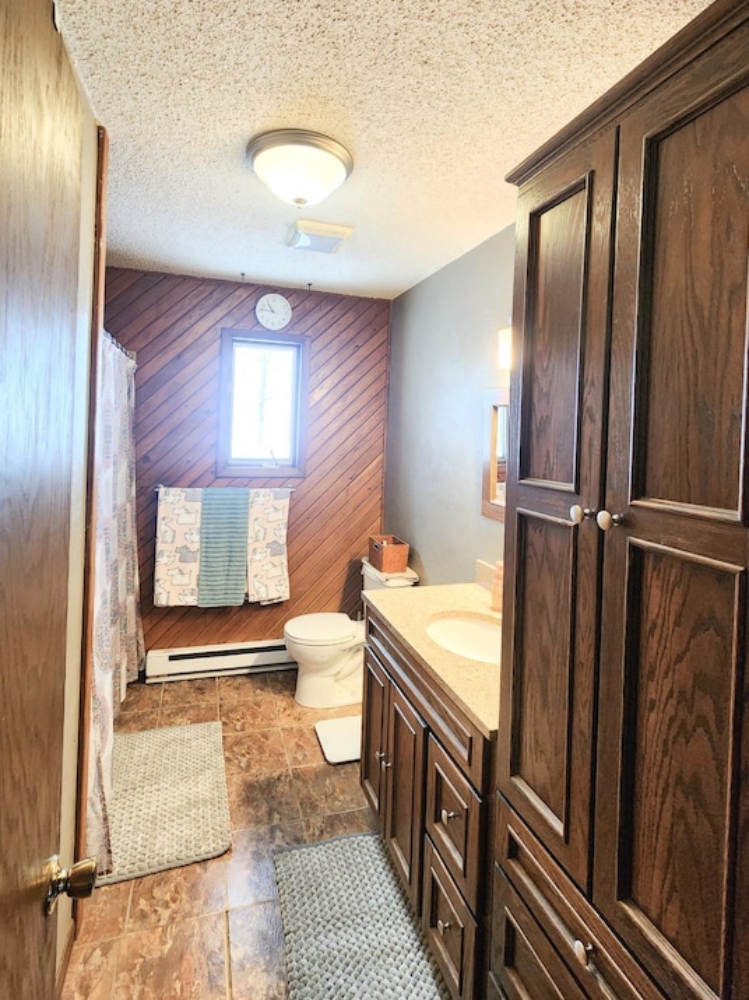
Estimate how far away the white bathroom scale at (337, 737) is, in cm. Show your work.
Edges: (336, 718), (336, 765)
Real size ≈ 23.6 cm
Size in pixels = 765 - 718 = 47 px
Focal length ≈ 500 px
Depth = focal length * real size / size in pixels = 500 * 23.6 / 47 = 251.1 cm
